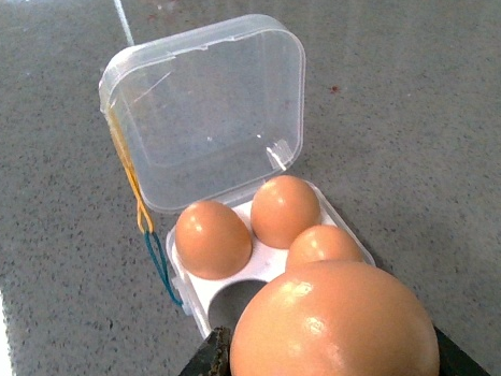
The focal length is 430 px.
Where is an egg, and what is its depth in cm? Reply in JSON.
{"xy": [334, 359], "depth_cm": 7.3}
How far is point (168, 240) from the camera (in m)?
0.249
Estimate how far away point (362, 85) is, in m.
0.415
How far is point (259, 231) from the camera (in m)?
0.248
